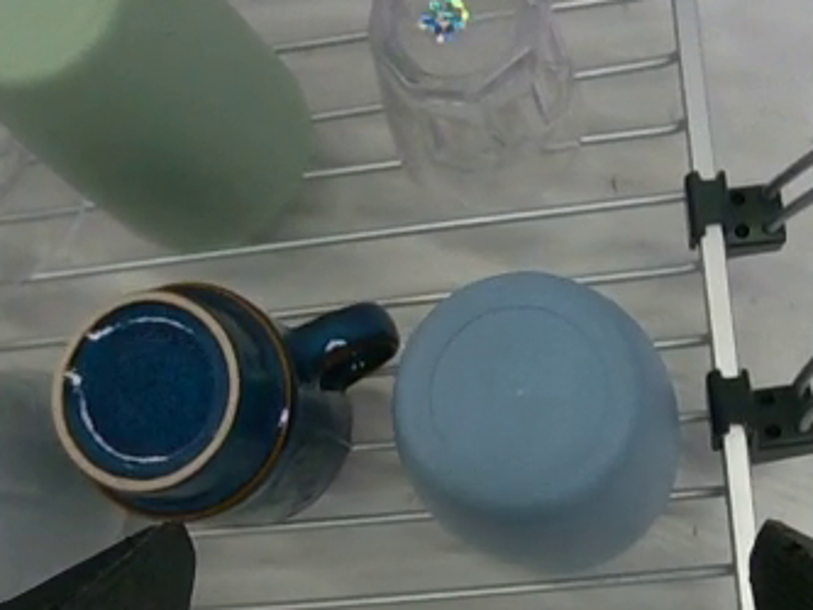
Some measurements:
Input: Suppose a toy car drives from the dark blue mug straight to the photo's left side. Does it have to cross the middle of the photo?
A. yes
B. no
Output: B.
Input: If a vertical line is drawn on the image halfway between the green tumbler at (115,62) and the light blue tumbler at (538,435), is the green tumbler at (115,62) to its left or right?
A. right
B. left
Output: B.
Input: If rows were numbered upward starting from the bottom edge, which of the green tumbler at (115,62) or the dark blue mug would be in a higher-numbered row?
A. the dark blue mug
B. the green tumbler
Output: B.
Input: Treating the picture as a map oriented with south at the top, which is further south: the green tumbler at (115,62) or the dark blue mug?
A. the green tumbler
B. the dark blue mug
Output: A.
Input: If a robot misplaced the light blue tumbler at (538,435) onto the dark blue mug's location, which direction in the image fixes it, left or right?
A. left
B. right
Output: B.
